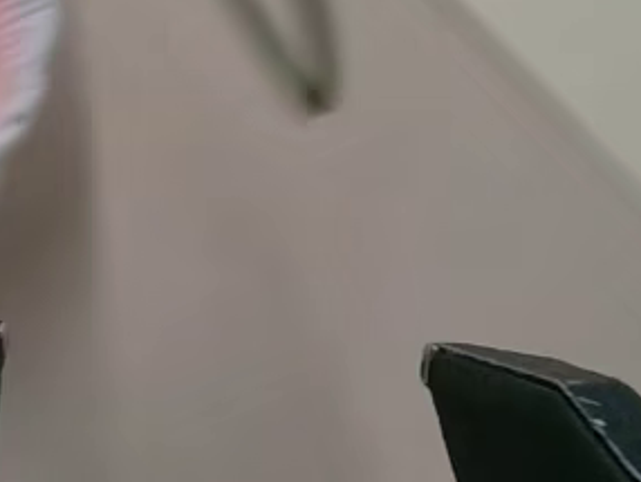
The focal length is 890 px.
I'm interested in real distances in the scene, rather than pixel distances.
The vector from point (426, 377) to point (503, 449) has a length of 2.1 cm.
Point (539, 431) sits 8.1 cm from the camera.
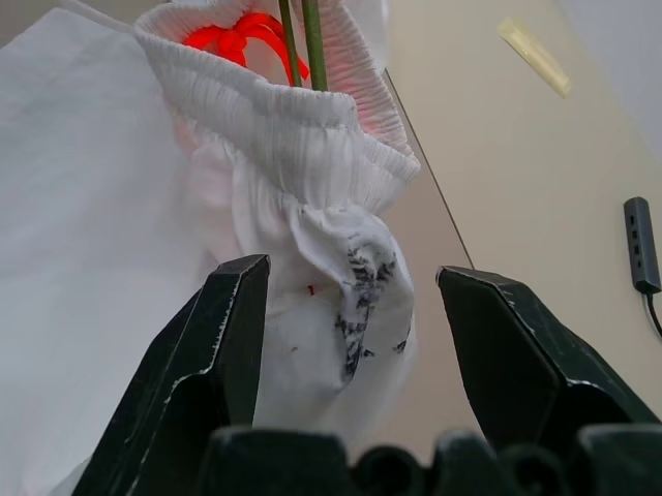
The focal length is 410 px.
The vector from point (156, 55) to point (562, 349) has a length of 13.7 cm.
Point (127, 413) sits 5.6 cm from the camera.
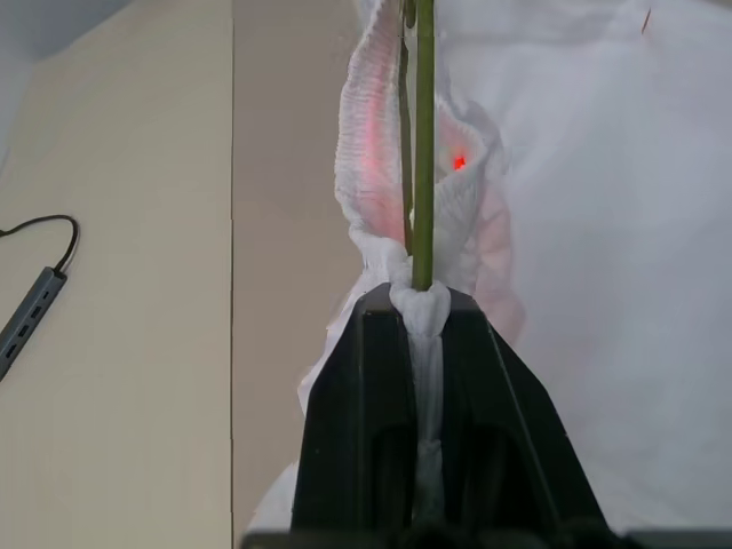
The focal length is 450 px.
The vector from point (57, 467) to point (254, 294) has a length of 19.7 cm.
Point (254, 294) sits 31.5 cm from the camera.
